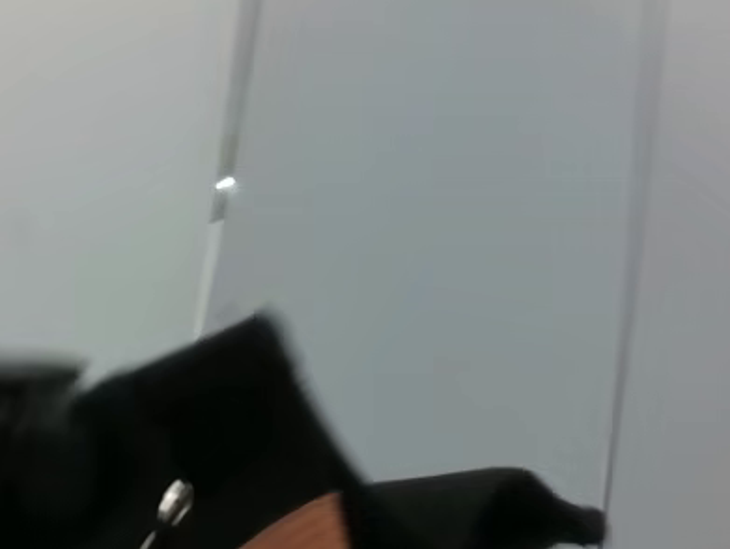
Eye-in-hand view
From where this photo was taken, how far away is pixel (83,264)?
Around 29.6 inches.
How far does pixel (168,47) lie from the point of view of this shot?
Around 31.3 inches.
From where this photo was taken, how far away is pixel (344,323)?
Around 28.1 inches.
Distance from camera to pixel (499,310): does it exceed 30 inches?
No.
